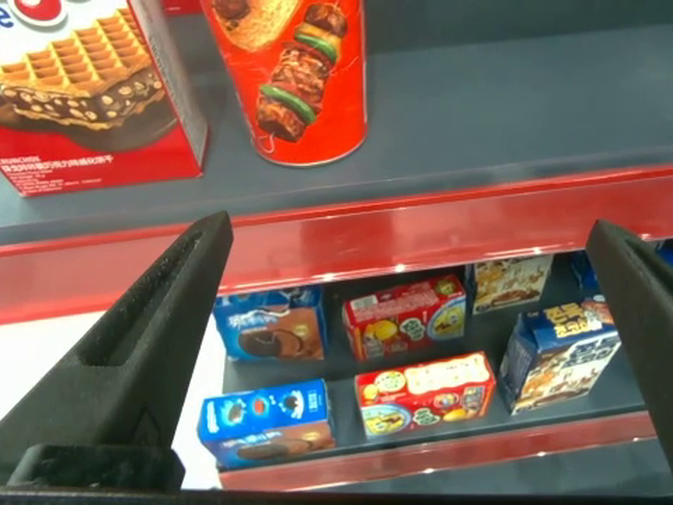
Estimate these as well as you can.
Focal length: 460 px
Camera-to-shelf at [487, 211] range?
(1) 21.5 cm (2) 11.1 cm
(1) 21.5 cm
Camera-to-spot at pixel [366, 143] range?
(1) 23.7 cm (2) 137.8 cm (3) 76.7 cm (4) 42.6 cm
(1) 23.7 cm
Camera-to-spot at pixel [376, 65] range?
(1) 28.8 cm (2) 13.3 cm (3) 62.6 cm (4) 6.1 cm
(1) 28.8 cm
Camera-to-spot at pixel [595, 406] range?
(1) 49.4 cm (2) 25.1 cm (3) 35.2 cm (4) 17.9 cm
(1) 49.4 cm
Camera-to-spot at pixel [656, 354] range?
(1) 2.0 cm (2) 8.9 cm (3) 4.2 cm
(2) 8.9 cm
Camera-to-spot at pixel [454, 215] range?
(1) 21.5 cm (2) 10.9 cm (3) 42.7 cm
(1) 21.5 cm
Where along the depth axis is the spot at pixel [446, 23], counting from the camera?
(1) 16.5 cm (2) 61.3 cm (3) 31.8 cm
(3) 31.8 cm
